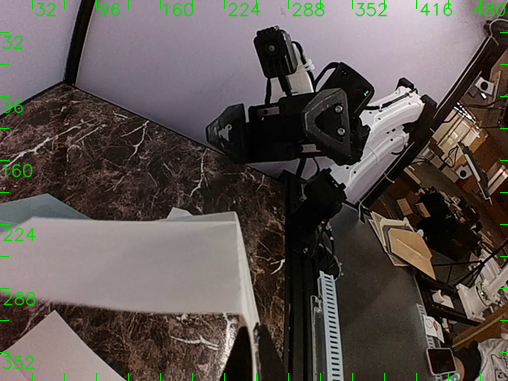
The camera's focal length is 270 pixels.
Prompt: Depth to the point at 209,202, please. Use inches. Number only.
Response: 22.0

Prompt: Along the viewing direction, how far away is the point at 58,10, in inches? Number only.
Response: 17.9

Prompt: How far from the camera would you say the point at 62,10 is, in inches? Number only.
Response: 18.6

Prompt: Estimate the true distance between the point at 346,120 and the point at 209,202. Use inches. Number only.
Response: 14.7

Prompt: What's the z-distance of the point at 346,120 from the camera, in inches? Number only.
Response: 9.3

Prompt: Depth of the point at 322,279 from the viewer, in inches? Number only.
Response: 21.4

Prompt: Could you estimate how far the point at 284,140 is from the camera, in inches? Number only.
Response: 11.4

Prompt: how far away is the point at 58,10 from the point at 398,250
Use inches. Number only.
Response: 46.4

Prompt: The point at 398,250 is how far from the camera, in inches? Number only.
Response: 30.0

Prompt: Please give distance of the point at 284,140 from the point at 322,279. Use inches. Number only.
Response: 14.5

